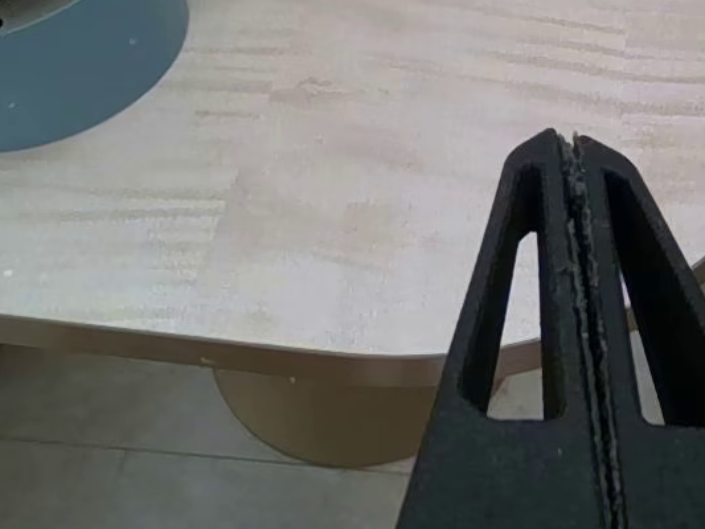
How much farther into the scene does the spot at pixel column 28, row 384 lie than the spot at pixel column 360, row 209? 87.7 cm
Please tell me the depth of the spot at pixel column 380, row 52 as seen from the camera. 33.3 cm
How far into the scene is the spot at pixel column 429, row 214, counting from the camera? 28.8 cm
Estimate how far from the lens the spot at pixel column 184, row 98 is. 33.0 cm
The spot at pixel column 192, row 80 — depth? 33.5 cm
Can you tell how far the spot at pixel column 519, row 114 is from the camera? 30.7 cm
